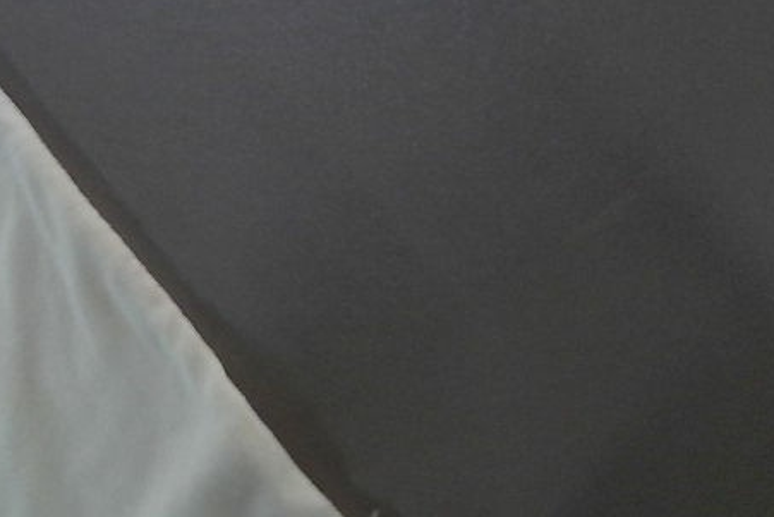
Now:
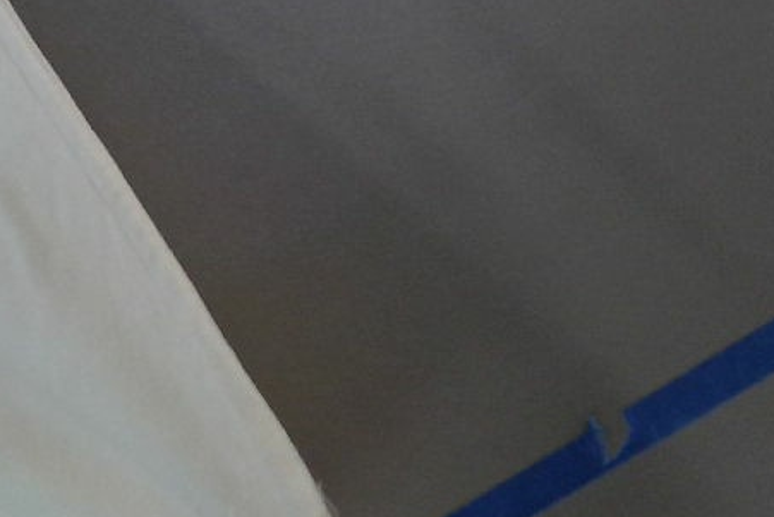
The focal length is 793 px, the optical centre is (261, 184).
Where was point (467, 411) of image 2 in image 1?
out of view
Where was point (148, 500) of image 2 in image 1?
out of view
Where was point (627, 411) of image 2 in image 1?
out of view
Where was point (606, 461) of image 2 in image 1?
out of view
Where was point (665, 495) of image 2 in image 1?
out of view
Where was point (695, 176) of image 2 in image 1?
out of view
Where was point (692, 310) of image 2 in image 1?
out of view
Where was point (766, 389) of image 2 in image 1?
out of view
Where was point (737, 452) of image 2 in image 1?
out of view
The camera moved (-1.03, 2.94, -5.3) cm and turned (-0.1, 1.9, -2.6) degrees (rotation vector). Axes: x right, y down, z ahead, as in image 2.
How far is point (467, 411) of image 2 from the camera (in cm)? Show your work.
Same point in image 1: out of view, so can't triangulate
Depth ≈ 20.0 cm
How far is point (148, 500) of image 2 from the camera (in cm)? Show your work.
Same point in image 1: out of view, so can't triangulate
Depth ≈ 19.7 cm
